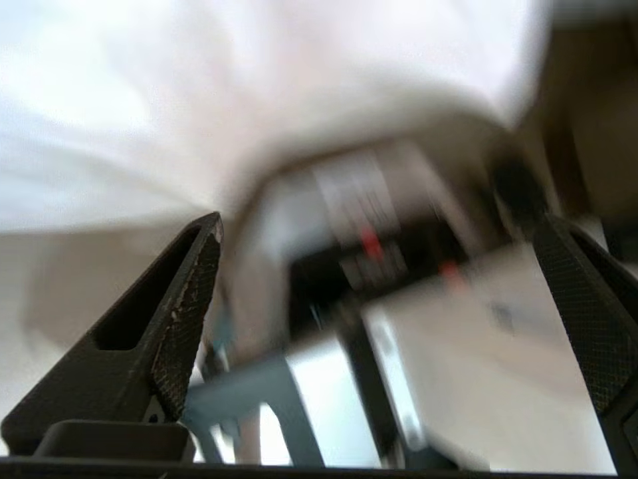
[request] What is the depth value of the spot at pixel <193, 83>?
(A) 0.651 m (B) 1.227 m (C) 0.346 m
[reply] C
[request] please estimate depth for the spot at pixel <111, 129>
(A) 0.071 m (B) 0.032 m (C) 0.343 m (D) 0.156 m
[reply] C
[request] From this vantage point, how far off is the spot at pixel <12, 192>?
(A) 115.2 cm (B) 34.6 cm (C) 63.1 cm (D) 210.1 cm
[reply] B
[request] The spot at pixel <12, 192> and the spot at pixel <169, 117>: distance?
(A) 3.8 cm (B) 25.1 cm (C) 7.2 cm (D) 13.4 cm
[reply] D
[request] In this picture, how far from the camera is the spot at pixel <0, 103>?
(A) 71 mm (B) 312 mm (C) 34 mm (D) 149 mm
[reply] B
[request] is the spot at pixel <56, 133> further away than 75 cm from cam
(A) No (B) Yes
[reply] A
